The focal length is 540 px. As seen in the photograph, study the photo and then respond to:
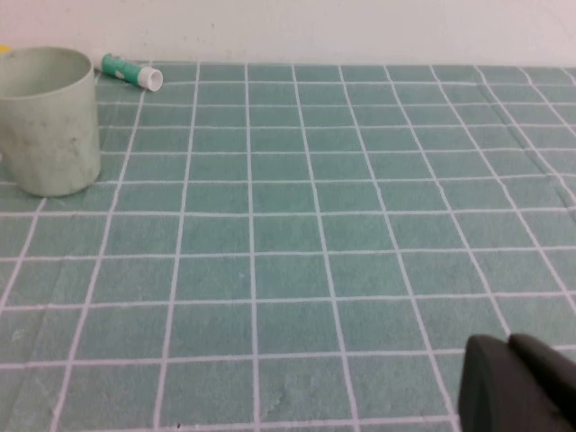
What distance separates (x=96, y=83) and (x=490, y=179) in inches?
14.90

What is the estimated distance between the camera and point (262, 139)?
475 millimetres

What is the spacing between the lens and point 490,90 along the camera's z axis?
0.569 meters

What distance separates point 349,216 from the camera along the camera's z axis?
40.0cm

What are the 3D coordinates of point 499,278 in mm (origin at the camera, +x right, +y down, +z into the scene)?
(144, 37, 361)

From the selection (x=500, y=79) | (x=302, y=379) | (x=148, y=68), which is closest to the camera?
(x=302, y=379)

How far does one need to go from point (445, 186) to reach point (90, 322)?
283mm

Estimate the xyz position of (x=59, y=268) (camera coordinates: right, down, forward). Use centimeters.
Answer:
(-13.9, 2.9, 34.5)

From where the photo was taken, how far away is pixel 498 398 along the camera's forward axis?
88 mm

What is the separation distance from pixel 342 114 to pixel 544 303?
25.3 cm

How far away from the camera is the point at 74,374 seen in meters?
0.288

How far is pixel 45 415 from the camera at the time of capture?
270 mm

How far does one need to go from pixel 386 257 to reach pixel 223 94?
257 millimetres

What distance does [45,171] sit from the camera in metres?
0.376

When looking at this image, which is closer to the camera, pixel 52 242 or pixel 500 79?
pixel 52 242

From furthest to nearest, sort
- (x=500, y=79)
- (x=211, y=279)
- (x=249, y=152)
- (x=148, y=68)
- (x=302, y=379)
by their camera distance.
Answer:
(x=500, y=79) → (x=148, y=68) → (x=249, y=152) → (x=211, y=279) → (x=302, y=379)

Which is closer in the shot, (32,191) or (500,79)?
(32,191)

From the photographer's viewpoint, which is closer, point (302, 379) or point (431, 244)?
point (302, 379)

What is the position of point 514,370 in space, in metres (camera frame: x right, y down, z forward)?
(0.041, 0.026, 0.096)

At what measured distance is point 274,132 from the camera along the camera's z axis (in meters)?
0.485

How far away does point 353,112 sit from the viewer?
1.709 feet

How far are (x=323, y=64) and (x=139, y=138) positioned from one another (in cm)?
23.7

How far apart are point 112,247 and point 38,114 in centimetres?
9.5
